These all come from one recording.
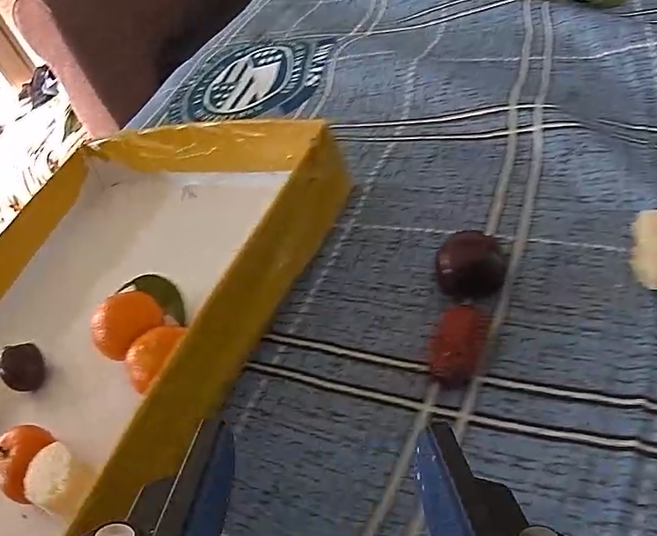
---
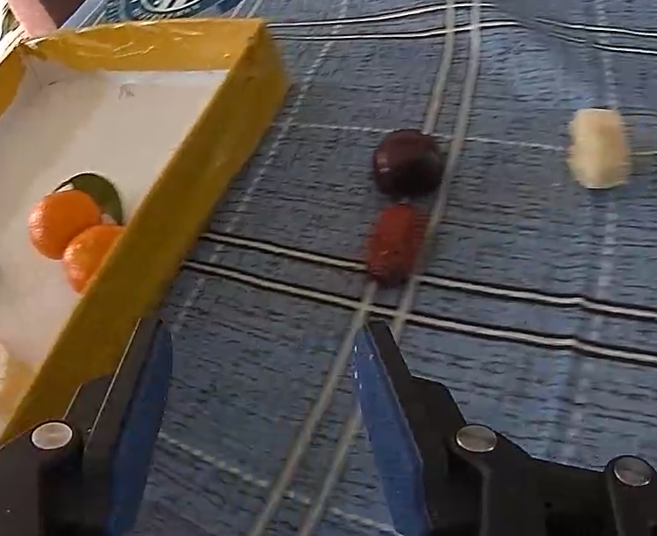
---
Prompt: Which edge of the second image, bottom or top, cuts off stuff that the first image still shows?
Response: top

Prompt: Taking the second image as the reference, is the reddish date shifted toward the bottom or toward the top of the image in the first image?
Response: toward the bottom

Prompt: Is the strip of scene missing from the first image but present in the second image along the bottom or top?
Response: bottom

